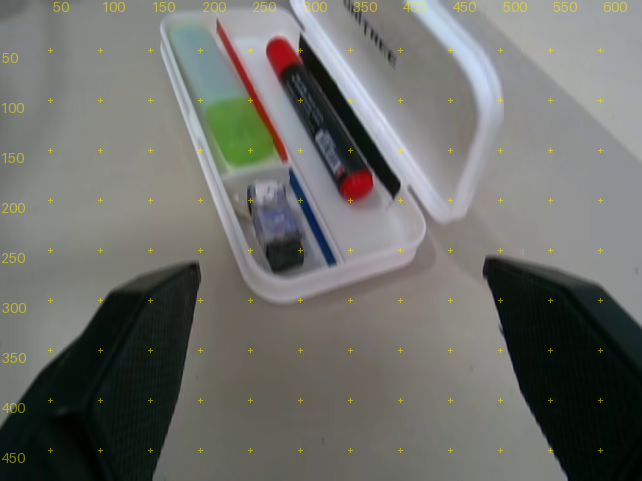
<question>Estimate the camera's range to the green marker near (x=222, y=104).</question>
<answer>~21.9 cm</answer>
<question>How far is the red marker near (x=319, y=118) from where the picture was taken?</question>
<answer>~22.5 cm</answer>
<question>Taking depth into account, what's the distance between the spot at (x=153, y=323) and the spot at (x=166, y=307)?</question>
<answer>~0.7 cm</answer>
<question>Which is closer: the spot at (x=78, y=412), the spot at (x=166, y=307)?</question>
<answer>the spot at (x=78, y=412)</answer>
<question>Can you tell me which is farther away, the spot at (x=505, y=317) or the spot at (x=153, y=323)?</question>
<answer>the spot at (x=505, y=317)</answer>
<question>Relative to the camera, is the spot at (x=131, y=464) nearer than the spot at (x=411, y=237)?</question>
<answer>yes</answer>
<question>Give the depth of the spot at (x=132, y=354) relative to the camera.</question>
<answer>~6.4 cm</answer>
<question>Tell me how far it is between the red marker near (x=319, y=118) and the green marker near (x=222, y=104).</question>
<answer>~5.2 cm</answer>
